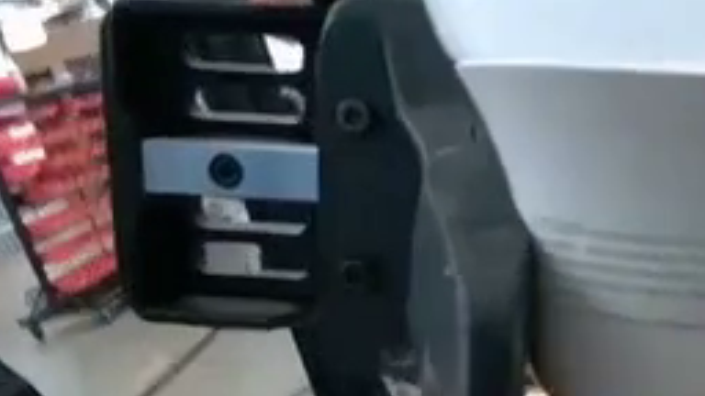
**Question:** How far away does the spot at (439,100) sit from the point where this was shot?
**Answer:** 13.8cm.

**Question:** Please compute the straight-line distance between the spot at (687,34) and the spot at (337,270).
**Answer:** 10.7cm.

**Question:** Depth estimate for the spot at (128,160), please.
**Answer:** 17.1cm.

